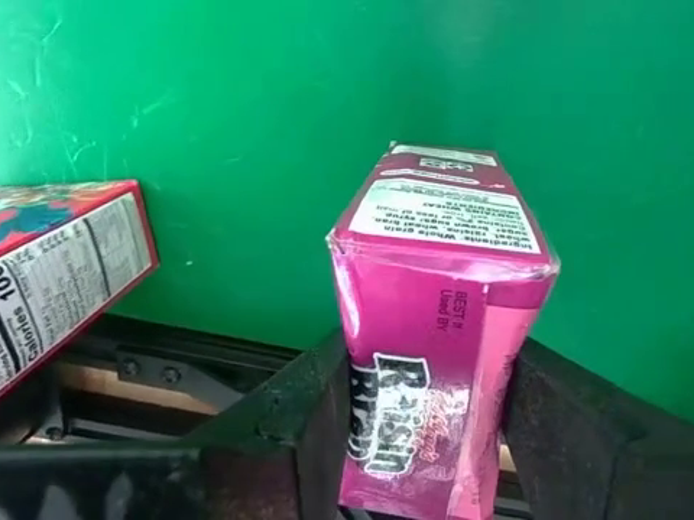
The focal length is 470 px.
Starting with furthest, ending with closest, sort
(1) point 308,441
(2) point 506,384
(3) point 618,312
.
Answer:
(3) point 618,312 → (2) point 506,384 → (1) point 308,441

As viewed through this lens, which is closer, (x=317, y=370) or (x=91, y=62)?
(x=317, y=370)

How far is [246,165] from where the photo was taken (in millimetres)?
210

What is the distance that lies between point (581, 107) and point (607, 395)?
0.504 ft

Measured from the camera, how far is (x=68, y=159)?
219 millimetres

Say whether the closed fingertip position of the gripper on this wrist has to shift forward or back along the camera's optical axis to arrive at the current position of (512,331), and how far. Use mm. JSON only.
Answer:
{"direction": "back", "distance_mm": 27}

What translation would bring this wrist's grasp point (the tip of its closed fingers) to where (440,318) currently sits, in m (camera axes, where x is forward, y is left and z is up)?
(-0.026, 0.002, 0.010)

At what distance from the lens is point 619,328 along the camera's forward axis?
21.8 centimetres

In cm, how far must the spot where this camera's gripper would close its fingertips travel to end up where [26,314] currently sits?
12.9

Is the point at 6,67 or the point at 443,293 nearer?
the point at 443,293

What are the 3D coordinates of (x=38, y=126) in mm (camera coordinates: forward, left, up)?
(214, 134, 58)

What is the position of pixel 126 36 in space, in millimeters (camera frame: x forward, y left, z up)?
(196, 89, 90)

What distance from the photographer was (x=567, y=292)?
21.4cm

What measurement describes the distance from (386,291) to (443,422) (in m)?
0.03

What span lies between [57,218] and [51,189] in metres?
0.05

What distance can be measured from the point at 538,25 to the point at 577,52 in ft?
0.06

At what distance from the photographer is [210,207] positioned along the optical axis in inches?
8.62

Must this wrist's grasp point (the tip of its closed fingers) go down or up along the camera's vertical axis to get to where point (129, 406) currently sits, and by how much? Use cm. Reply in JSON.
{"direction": "down", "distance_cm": 5.7}

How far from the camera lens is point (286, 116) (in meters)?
0.20

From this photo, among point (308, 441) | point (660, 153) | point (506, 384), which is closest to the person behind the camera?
point (308, 441)

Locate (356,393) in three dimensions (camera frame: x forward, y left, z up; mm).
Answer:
(92, -2, -26)

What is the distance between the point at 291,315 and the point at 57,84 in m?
0.14

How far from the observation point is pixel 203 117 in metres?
0.20

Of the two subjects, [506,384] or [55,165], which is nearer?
[506,384]

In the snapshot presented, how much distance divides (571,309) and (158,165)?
20.2 cm

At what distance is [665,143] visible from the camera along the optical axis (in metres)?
0.18

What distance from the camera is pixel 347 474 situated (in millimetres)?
100
